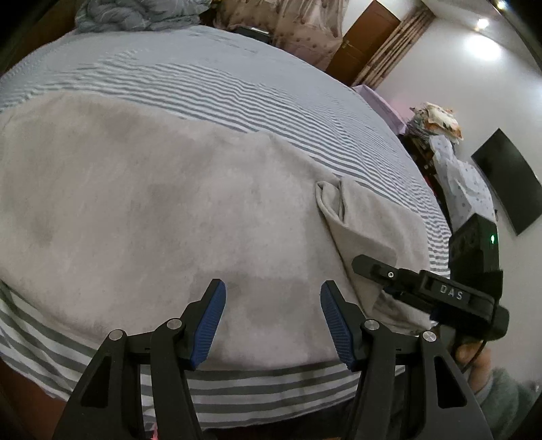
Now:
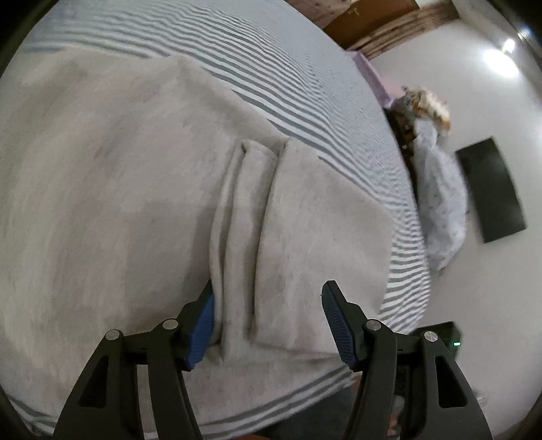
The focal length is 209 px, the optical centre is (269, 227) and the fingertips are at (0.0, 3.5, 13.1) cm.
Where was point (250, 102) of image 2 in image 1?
[314, 160]
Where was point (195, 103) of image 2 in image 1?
[286, 163]
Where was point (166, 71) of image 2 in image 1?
[264, 143]
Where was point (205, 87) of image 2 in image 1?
[292, 153]
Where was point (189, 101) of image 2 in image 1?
[282, 162]
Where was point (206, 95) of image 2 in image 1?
[294, 158]
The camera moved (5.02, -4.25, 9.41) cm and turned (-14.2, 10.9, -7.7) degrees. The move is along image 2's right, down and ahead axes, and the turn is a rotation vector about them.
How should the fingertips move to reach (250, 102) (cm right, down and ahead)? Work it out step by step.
Match in image 1: (314, 160)
Lens distortion: too large to triangulate
Depth by eye ≈ 19.3 cm
Right of the camera ≈ -2.0 cm
Down from the camera ≈ -13.3 cm
Offset = (right, down, depth) - fingertips = (-2.0, -13.3, 19.3) - (0.0, 3.5, 13.1) = (-2.0, -16.8, 6.2) cm
Is that point where the fingertips would close? no
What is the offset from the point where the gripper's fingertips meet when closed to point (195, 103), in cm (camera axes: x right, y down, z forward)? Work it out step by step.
Match in image 1: (286, 163)
Lens distortion: too large to triangulate
Depth by eye ≈ 13.6 cm
Right of the camera ≈ -5.8 cm
Down from the camera ≈ -9.8 cm
Offset = (right, down, depth) - fingertips = (-5.8, -9.8, 13.6) - (0.0, 3.5, 13.1) = (-5.8, -13.3, 0.5) cm
Is that point where the fingertips would close? no
